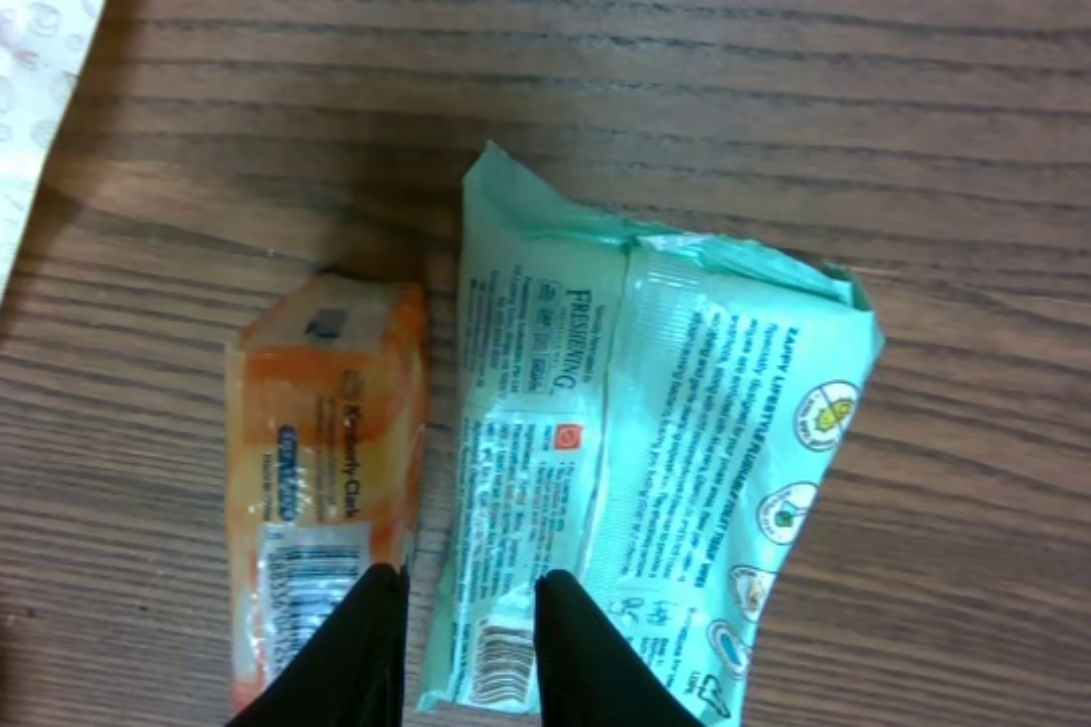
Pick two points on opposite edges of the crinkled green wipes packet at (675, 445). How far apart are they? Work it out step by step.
True span ~ 6.4 cm
Opposite edges: (462, 427), (828, 459)
Span in the image = sqrt((828 - 462)**2 + (459 - 427)**2) = 367 px
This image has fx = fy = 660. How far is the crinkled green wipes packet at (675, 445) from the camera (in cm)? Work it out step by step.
Distance = focal length * true span / span in the image = 660 * 6.4 / 367 = 11.5 cm
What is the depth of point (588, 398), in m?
0.12
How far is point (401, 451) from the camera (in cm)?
10.2
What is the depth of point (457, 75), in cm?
12.6
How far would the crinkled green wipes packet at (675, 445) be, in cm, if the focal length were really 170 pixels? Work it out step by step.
Distance = focal length * true span / span in the image = 170 * 6.4 / 367 = 3.0 cm
